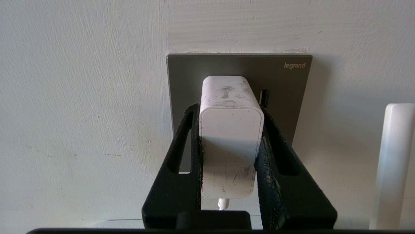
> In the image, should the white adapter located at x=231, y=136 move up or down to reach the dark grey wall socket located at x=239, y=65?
up
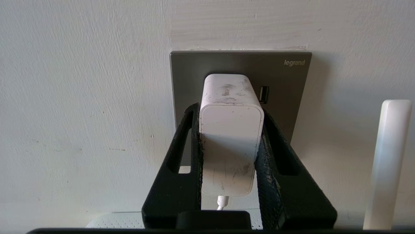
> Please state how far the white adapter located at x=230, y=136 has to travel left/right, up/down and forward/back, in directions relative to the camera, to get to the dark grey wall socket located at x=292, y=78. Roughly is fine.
right by 45 mm, up by 35 mm and forward by 37 mm
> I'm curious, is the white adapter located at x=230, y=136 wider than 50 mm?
no
